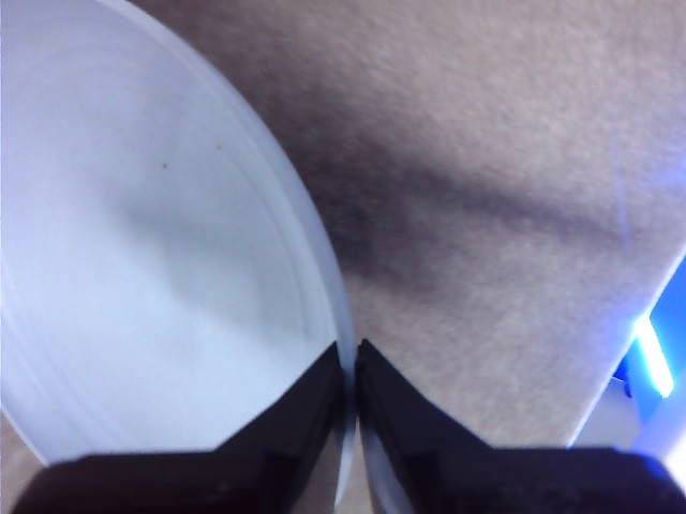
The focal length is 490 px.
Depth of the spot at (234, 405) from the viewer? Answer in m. 0.168 meters
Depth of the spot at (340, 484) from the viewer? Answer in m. 0.122 meters
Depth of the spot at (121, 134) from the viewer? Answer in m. 0.154 meters
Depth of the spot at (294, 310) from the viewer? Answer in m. 0.151 meters
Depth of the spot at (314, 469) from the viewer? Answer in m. 0.084 meters
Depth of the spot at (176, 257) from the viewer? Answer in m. 0.167 meters
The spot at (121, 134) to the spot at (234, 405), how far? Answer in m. 0.096 meters
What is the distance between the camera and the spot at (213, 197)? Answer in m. 0.150 meters
